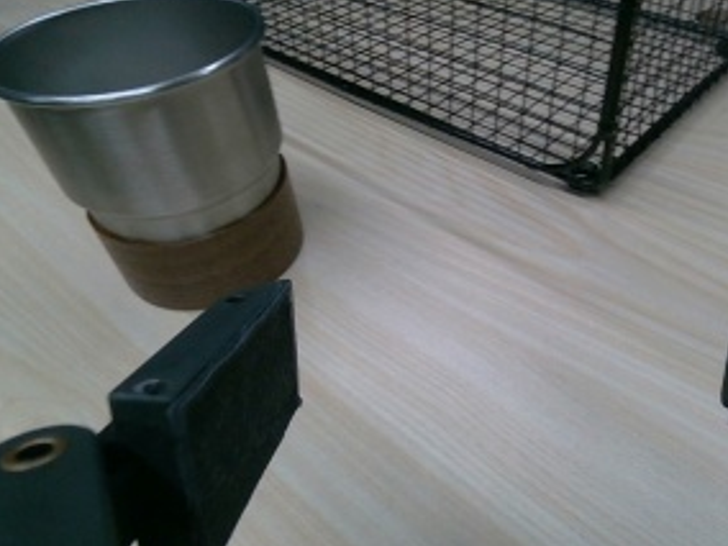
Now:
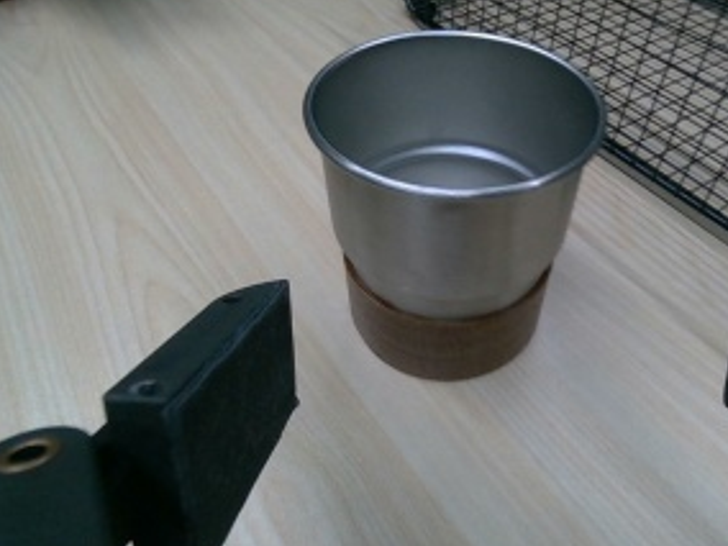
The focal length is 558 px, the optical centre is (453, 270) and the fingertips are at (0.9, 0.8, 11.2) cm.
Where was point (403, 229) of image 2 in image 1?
[113, 151]
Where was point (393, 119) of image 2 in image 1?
[94, 76]
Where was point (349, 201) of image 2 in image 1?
[63, 148]
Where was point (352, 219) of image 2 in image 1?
[77, 168]
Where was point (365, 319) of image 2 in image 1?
[125, 267]
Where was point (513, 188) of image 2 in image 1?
[187, 77]
